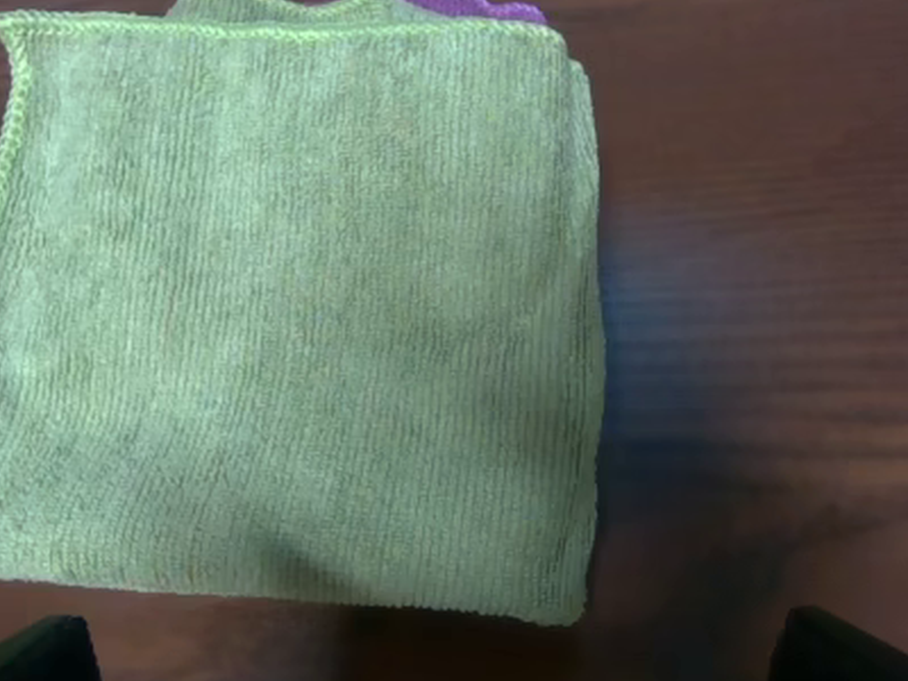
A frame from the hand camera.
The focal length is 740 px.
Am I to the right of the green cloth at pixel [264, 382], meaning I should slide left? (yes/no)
Yes.
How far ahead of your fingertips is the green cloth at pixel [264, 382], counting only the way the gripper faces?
7.0 centimetres.
